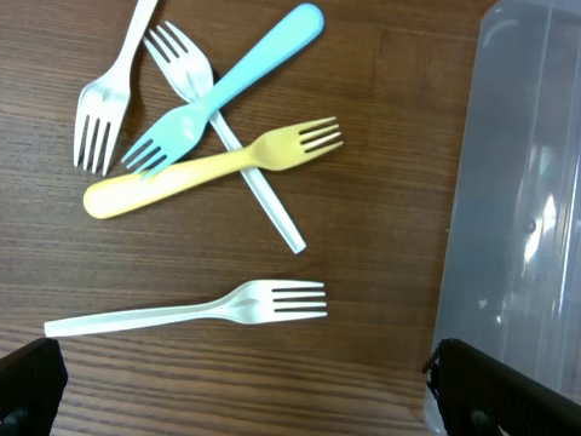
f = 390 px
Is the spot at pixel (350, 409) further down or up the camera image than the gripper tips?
down

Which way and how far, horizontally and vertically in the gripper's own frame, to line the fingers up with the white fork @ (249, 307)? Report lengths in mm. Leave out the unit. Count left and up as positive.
(1, -82)

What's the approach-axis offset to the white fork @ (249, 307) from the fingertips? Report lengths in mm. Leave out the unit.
122

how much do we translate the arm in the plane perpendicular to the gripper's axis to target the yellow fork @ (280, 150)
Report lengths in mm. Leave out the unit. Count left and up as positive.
(-18, 4)

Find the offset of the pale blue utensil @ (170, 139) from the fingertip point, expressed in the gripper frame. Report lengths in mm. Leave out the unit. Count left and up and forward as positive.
(48, 12, 157)

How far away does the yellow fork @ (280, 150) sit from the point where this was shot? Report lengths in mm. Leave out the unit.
241

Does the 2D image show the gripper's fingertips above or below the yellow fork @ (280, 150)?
below

